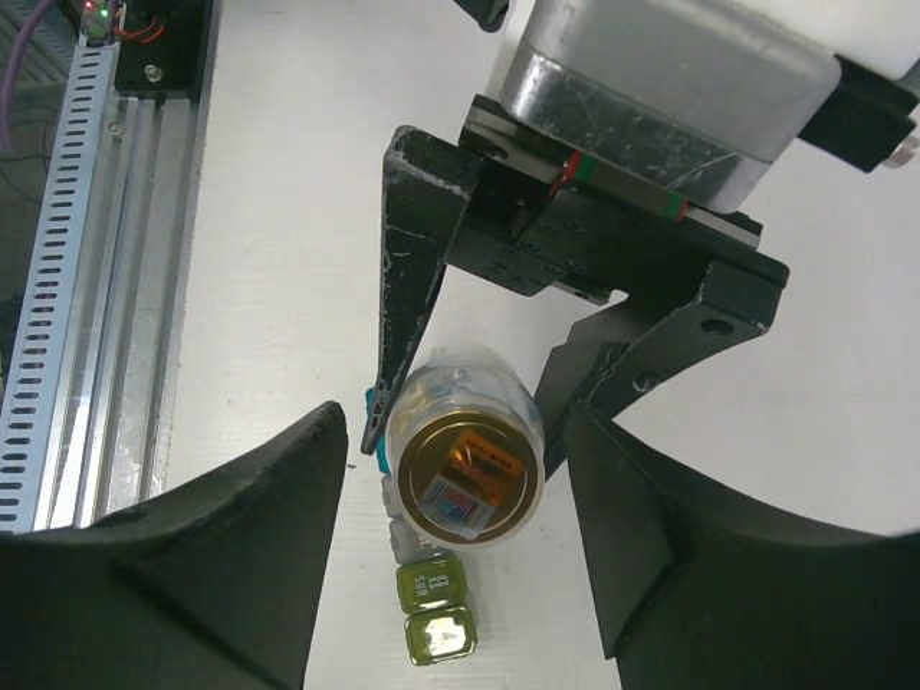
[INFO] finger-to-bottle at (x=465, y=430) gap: 0.8 centimetres
